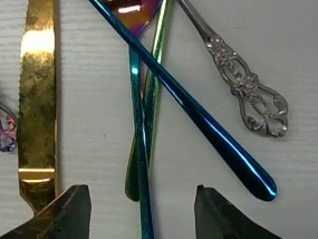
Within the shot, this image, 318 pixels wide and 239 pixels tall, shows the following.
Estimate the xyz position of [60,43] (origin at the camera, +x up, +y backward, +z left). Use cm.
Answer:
(3.6, -20.8, 4.7)

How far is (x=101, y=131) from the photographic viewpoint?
8.14 inches

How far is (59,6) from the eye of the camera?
208 mm

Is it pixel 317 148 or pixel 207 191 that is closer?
pixel 207 191

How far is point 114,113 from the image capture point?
8.13 inches

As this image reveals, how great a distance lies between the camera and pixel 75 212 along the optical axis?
0.404 feet

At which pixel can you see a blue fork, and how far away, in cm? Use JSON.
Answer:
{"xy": [122, 25], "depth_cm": 20.0}

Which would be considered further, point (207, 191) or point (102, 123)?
point (102, 123)

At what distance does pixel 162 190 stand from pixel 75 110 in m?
0.056

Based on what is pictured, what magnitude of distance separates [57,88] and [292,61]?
11.0cm

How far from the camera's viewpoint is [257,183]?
0.199 metres

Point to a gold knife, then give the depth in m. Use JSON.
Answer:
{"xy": [39, 81], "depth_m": 0.206}

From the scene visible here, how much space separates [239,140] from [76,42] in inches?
3.48

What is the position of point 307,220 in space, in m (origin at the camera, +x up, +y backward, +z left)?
(-0.046, -0.201, -0.067)

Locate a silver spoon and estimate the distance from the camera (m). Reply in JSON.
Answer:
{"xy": [233, 70], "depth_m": 0.201}

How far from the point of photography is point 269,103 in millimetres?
200

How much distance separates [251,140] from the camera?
202 mm

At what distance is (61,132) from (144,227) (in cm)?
5.9

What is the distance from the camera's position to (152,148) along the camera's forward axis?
0.205 m

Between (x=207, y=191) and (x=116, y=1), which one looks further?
(x=116, y=1)
